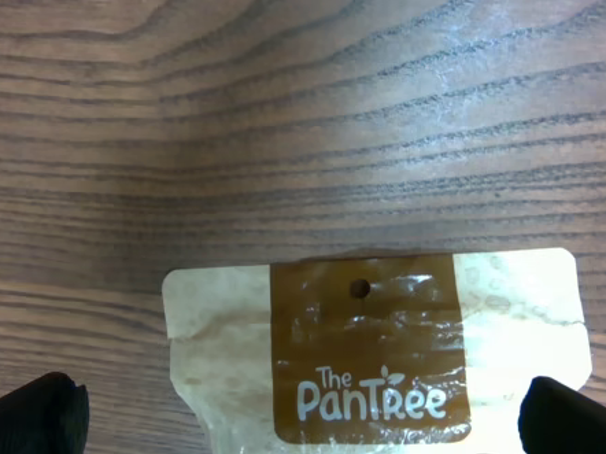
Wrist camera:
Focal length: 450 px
In this picture, the packet located at (358,364) is left of the gripper or right?
(A) right
(B) left
=> A
would 10 cm of forward travel leave the gripper short of the packet located at (358,364)
(A) No
(B) Yes
=> A
